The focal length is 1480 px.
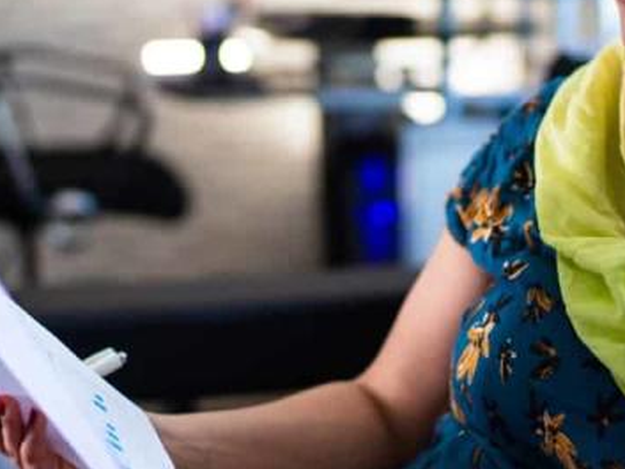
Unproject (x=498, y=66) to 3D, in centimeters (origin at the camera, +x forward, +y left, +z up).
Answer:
(385, -48, 44)

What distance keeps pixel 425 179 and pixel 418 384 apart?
208 centimetres

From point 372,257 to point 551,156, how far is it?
2.34 m

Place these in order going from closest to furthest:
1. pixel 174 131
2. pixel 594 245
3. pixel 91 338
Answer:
pixel 594 245 → pixel 91 338 → pixel 174 131

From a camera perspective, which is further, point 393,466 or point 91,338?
point 91,338

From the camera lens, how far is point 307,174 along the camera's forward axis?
429 cm

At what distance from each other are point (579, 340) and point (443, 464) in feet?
0.56

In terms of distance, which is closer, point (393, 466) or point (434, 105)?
point (393, 466)

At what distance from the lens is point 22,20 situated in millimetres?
4009

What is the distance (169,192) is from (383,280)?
157 cm

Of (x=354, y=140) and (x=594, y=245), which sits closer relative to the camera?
(x=594, y=245)

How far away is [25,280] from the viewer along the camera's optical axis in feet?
10.5

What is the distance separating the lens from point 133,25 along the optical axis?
13.3 ft

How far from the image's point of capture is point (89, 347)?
1576 mm

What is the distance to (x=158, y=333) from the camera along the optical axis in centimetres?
161

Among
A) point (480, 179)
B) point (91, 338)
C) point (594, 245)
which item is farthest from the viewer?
point (91, 338)

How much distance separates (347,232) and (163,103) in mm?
904

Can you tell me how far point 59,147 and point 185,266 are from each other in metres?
0.66

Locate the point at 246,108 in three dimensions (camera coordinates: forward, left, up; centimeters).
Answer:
(418, 19, 36)

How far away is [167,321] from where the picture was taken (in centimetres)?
162

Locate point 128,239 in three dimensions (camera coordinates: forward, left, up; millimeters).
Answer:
(4214, 526, -15)

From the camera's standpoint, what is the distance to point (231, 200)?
13.9 feet

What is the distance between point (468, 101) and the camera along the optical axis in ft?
9.58
